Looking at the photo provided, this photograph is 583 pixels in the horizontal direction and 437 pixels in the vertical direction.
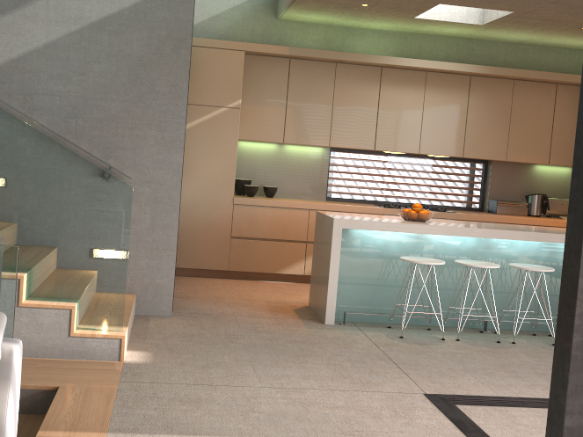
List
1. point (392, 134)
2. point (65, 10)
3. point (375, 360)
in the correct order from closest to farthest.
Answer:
point (375, 360) < point (65, 10) < point (392, 134)

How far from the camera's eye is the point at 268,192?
887 centimetres

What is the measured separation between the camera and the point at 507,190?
9.53 m

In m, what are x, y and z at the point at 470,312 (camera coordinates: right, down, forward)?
(1.58, 0.83, 6.94)

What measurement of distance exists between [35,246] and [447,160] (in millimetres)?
5906

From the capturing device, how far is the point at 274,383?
15.6ft

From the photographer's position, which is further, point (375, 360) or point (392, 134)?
point (392, 134)

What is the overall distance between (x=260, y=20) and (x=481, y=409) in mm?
5627

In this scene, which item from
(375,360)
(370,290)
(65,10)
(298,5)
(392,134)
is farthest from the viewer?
(392,134)

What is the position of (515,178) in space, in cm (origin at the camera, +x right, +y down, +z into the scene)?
(273, -49, 953)

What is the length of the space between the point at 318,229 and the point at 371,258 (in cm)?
62

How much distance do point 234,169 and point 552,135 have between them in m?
3.76

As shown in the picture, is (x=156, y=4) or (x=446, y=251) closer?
(x=156, y=4)

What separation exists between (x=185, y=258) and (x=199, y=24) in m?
2.69

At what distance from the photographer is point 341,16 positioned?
842 centimetres

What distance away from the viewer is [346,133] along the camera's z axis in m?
8.77

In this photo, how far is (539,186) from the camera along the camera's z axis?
959 centimetres

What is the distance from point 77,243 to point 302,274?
400cm

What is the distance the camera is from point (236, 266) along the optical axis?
8485mm

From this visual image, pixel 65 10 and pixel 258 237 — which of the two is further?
pixel 258 237

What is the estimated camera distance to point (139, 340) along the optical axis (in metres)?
5.50

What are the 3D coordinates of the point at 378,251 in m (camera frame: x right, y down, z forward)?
(0.75, 0.28, 6.76)

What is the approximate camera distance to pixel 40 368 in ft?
15.2
